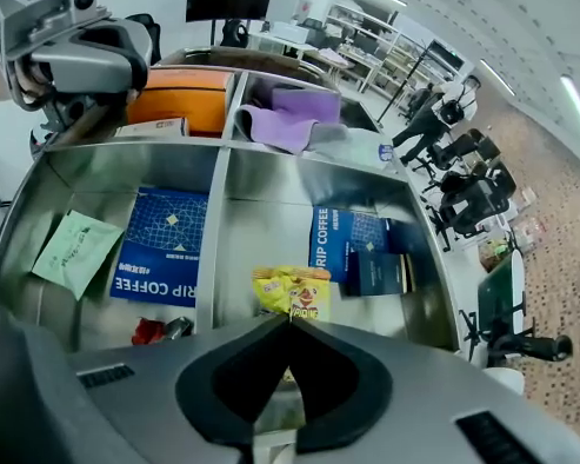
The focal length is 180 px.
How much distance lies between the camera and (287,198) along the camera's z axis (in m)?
0.222

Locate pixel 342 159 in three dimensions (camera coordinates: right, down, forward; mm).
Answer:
(57, -78, 178)

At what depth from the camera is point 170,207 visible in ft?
0.560

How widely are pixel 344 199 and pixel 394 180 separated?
0.231 ft

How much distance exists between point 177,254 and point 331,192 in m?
0.188

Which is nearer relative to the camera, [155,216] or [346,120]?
[155,216]

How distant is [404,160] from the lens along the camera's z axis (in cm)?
230.9

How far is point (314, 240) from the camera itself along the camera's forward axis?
0.687ft

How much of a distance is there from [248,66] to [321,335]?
0.685 meters

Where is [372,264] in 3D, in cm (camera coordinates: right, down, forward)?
(9.7, 3.8, 19.5)

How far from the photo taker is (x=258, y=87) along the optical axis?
263mm

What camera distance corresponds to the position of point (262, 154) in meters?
0.155

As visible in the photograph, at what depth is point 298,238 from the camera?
21.4 cm

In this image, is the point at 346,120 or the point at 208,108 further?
the point at 346,120

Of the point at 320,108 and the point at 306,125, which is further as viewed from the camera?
the point at 320,108

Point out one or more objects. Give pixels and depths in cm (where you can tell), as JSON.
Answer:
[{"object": "blue drip coffee pack", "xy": [345, 239], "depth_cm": 21.3}, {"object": "yellow snack packet", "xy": [292, 290]}]

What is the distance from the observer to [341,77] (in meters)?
3.589

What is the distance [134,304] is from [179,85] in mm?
272
